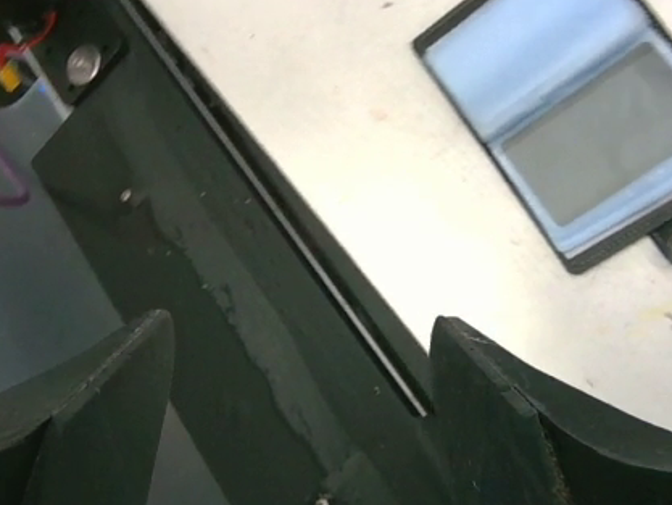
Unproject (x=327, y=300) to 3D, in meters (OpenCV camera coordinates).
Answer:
(-0.005, 0.029, 0.380)

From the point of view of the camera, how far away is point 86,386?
0.308 feet

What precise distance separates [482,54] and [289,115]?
4.79 inches

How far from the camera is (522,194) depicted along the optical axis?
1.090 ft

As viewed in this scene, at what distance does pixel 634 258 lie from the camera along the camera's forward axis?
316mm

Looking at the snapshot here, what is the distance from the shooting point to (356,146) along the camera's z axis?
1.238ft

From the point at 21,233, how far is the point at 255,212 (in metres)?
0.208

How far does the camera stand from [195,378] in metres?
0.412

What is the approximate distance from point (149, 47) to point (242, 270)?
0.582 ft

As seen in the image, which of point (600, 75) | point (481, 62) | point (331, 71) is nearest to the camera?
point (600, 75)

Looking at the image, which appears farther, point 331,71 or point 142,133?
point 142,133

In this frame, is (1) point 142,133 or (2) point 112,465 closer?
(2) point 112,465

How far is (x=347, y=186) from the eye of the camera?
379 millimetres

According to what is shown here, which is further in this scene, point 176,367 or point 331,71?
point 176,367

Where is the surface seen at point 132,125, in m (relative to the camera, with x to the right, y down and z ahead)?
(-0.144, -0.090, 0.443)

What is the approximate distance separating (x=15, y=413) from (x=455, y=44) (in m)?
0.324

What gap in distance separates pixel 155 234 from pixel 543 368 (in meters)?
0.261

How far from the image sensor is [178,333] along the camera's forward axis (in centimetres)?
41.9

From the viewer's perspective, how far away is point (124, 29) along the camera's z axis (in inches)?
17.74

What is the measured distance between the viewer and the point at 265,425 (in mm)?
391

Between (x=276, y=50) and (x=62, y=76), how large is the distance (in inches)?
7.04

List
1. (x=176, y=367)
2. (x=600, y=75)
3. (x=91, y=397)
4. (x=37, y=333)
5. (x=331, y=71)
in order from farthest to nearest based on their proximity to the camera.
(x=37, y=333) → (x=176, y=367) → (x=331, y=71) → (x=600, y=75) → (x=91, y=397)

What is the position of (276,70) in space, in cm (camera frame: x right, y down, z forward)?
(-3.8, -11.6, 40.2)
